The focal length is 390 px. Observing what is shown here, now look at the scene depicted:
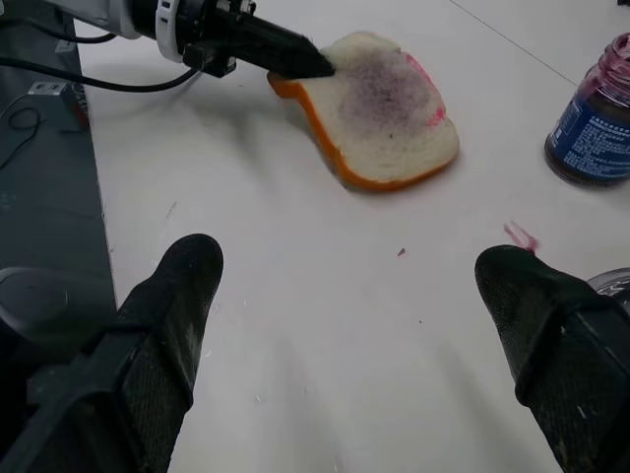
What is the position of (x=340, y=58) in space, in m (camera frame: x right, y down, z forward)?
(0.023, -0.135, 0.293)

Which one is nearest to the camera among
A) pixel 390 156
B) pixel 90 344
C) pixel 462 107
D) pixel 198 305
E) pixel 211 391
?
pixel 90 344

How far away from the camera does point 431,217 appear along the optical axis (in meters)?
0.25

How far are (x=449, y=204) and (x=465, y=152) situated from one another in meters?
0.05

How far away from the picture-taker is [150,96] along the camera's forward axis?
338mm

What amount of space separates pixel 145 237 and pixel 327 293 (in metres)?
0.12

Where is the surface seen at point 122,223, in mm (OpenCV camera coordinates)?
(-126, -8, 259)

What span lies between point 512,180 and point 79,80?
370mm

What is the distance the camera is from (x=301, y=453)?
0.17 m

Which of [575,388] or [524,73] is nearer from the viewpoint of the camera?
[575,388]

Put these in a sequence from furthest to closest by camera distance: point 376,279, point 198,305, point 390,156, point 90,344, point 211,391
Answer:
1. point 390,156
2. point 376,279
3. point 211,391
4. point 198,305
5. point 90,344

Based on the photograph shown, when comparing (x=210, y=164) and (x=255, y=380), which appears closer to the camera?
(x=255, y=380)

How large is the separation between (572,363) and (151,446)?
7.4 cm

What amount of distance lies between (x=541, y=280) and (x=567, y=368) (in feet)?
0.06

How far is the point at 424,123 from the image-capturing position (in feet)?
0.91

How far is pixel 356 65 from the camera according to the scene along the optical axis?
0.29 m

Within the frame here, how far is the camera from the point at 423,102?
28.5cm

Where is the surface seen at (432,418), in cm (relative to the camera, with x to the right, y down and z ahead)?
(5.8, 8.6, 18.2)

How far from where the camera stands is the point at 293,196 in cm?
26.3

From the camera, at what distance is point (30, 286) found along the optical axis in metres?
0.34

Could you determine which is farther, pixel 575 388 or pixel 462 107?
pixel 462 107

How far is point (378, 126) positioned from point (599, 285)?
0.16m

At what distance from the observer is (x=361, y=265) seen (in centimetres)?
23.1
